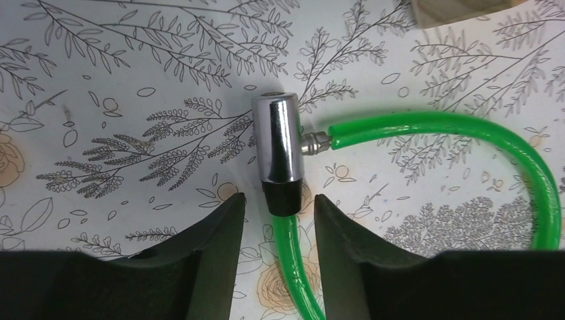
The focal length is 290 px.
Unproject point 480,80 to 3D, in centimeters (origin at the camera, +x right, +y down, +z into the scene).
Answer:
(11.5, -4.8, 16.6)

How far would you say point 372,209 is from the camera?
0.565ft

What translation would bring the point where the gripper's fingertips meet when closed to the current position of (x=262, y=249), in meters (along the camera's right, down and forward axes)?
(-0.010, 0.030, 0.013)

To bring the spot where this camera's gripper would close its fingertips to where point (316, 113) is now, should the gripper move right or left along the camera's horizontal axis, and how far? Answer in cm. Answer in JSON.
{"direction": "right", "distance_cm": 1.9}

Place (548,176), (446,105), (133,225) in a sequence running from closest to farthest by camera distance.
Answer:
(133,225), (446,105), (548,176)

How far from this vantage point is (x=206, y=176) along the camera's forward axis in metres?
0.145

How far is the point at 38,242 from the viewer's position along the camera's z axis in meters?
0.135

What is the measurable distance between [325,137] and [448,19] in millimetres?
88

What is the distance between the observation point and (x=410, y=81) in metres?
0.156

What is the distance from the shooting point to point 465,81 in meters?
0.164

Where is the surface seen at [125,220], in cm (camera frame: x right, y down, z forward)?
(-7.9, 2.8, 14.2)

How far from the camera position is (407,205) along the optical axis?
0.177 meters

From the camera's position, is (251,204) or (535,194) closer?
(251,204)

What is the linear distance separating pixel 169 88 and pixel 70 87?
0.133ft

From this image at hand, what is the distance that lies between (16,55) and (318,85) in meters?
0.129

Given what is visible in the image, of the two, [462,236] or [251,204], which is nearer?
[251,204]

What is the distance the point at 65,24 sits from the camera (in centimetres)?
11.6

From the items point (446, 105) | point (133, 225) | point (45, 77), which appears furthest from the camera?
point (446, 105)

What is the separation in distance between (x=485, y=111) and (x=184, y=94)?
173 mm

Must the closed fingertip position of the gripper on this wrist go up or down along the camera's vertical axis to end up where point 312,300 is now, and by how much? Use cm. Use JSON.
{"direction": "down", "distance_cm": 6.3}

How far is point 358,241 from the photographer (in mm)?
86

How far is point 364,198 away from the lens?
16.9cm

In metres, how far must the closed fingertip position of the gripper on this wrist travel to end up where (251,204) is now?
0.016

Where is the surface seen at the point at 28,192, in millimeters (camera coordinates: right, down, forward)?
(-116, 13, 129)

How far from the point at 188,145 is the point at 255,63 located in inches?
2.00

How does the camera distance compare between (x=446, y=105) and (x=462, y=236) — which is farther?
(x=462, y=236)

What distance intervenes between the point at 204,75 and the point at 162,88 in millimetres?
20
